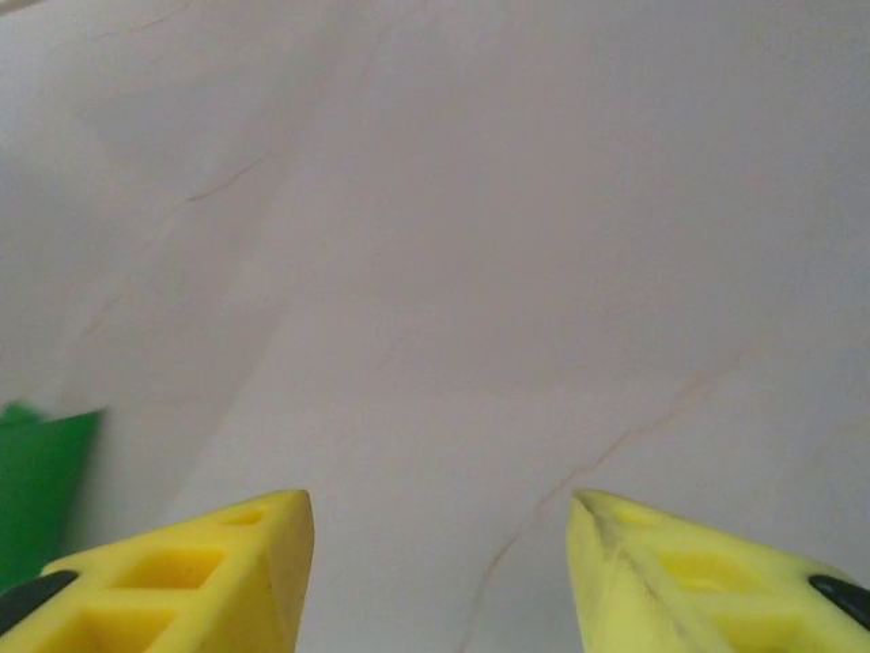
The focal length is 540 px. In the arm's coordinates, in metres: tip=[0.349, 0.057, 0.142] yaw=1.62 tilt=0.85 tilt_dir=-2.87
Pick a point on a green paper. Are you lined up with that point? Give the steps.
Green paper: pixel (40, 482)
Going straight down, the gripper lands at: (516, 522)
Error right in the image ≈ -0.228 m
Error up in the image ≈ 0.015 m
Image right, in the arm's axes = (cos(yaw), sin(yaw)) = (cos(1.62), sin(1.62)) = (-0.049, 0.999)
Image up, in the arm's axes = (-sin(yaw), cos(yaw)) = (-0.999, -0.049)
Move = error right × image right + error up × image up = -0.228 × (-0.049, 0.999) + 0.015 × (-0.999, -0.049) = (-0.004, -0.229) m
Goal = tip + move = (0.349, 0.057) + (-0.004, -0.229) = (0.345, -0.172) m
Distance to move = √((-0.004)² + (-0.229)²) = 0.229 m
Lined up (within 0.02 m)? 0.229 ≥ 0.02, so no
